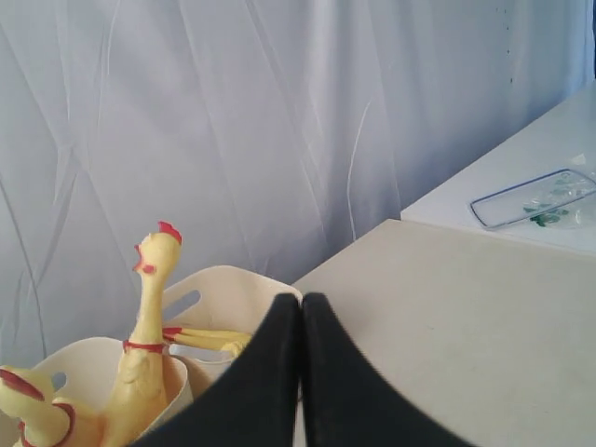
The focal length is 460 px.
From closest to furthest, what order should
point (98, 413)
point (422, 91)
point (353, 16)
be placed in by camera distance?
point (98, 413), point (353, 16), point (422, 91)

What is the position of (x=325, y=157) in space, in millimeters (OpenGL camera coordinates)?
(70, 111, -1131)

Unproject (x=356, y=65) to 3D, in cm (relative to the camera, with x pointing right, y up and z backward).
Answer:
(14.7, 34.1, -114.5)

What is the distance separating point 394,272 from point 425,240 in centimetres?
14.4

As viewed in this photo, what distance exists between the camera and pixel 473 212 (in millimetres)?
1081

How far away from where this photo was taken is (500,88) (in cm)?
160.7

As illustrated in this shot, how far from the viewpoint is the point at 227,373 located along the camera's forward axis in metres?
0.079

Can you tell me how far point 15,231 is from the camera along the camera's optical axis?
723 millimetres

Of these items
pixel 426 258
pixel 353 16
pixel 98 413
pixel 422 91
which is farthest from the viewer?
pixel 422 91

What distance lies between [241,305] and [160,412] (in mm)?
261

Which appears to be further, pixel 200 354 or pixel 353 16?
pixel 353 16

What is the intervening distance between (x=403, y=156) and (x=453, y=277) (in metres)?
0.522

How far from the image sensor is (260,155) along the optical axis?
100.2 centimetres

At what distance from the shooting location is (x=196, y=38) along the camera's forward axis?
0.862 meters

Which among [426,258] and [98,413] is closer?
[98,413]

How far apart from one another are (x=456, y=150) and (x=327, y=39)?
657 mm

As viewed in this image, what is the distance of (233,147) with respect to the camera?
95.3 centimetres

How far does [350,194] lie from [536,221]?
437 millimetres

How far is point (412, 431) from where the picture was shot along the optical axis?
62mm

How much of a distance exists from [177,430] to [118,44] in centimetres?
82.1

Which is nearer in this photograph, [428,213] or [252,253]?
[252,253]

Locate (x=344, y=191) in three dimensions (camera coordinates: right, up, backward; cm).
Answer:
(12.3, 3.0, -119.5)

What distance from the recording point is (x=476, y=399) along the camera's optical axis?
61.6 cm
